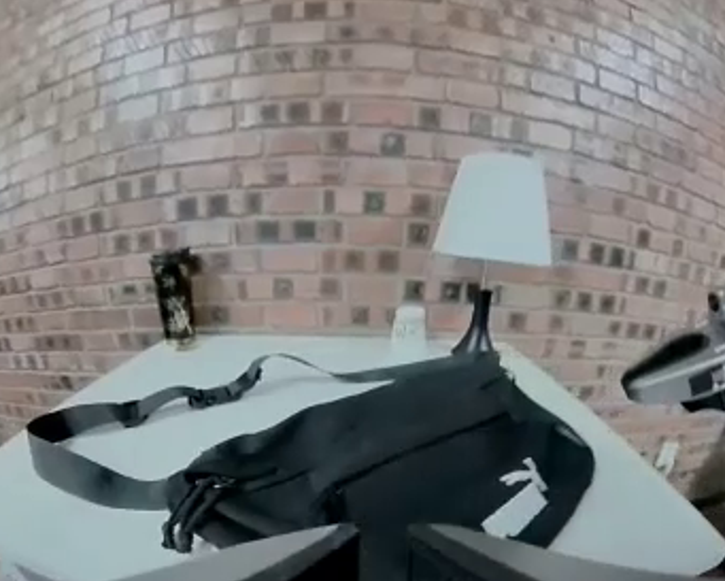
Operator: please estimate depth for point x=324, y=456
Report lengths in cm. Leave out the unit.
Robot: 23.6
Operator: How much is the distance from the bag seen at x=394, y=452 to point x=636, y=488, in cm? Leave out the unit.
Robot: 26.5
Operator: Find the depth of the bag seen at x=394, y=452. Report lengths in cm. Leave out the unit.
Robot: 22.9
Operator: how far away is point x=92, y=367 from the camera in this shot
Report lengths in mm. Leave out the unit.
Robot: 741
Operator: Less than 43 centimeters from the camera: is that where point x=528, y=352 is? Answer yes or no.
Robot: no
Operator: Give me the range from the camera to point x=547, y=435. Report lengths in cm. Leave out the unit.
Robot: 27.2
